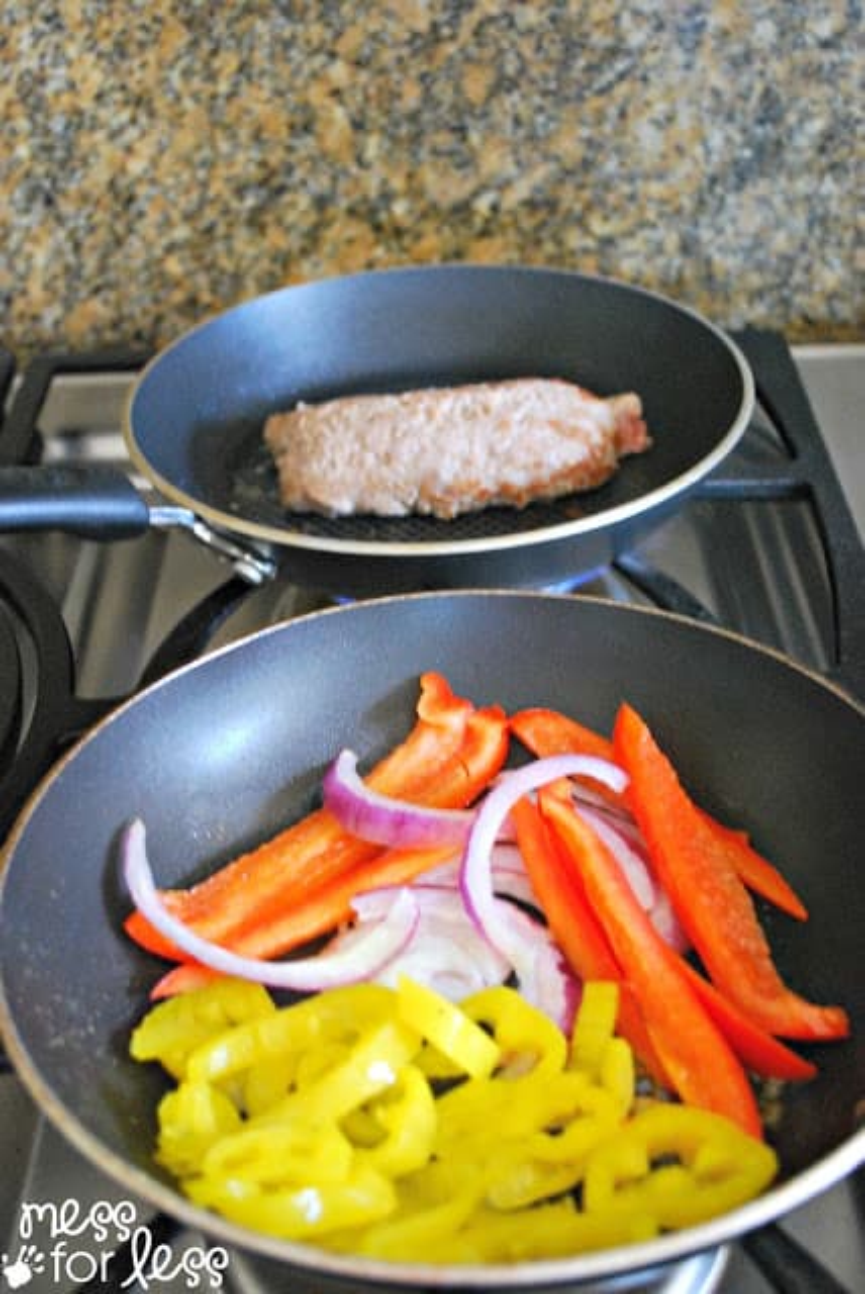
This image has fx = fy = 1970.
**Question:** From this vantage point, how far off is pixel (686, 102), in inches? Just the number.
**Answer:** 35.0

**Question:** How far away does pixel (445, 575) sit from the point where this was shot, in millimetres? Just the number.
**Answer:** 741

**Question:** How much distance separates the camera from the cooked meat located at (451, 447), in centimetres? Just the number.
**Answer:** 83.7

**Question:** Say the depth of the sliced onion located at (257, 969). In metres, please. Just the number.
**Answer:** 0.632

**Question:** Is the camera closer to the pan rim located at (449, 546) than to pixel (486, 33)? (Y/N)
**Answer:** Y.

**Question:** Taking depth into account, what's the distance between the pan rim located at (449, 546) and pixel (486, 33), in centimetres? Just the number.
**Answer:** 28.3

